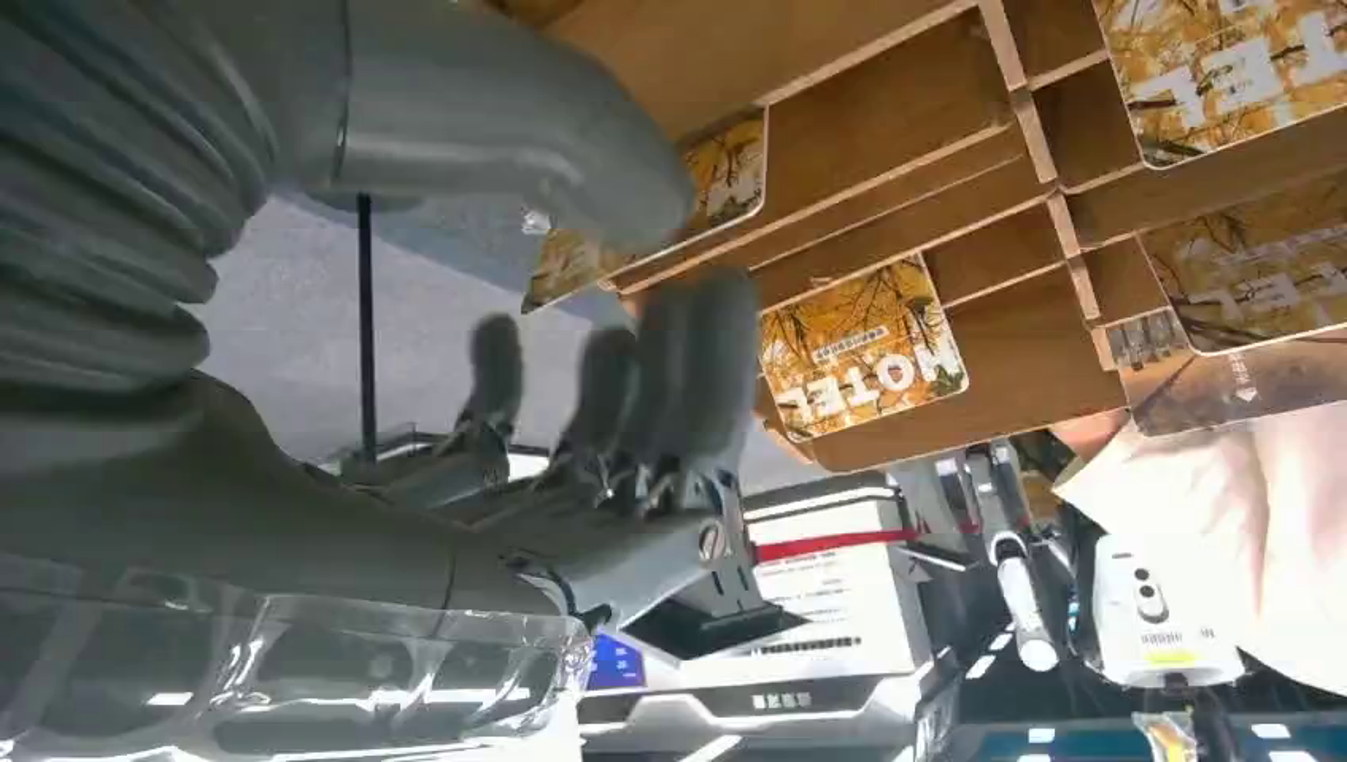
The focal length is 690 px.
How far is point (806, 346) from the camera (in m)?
0.199
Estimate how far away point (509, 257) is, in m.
1.813
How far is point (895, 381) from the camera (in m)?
0.189
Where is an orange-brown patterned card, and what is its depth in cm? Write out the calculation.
Pixel: (863, 361)
Endpoints: (769, 387), (946, 320)
Size in pixels = sqrt((946 - 769)^2 + (387 - 320)^2) = 189 px
True size: about 5.3 cm
Depth = focal length * true size / size in pixels = 690 * 5.3 / 189 = 19.3 cm
